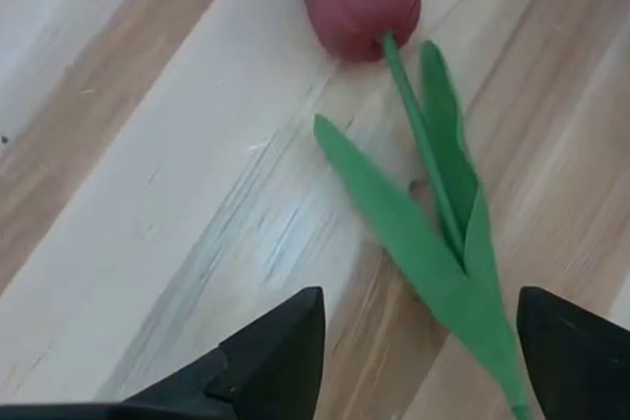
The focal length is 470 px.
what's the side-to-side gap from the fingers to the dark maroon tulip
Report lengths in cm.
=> left by 1.5 cm
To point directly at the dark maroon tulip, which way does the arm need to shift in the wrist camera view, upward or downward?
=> up
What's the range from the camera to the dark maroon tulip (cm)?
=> 14.4 cm
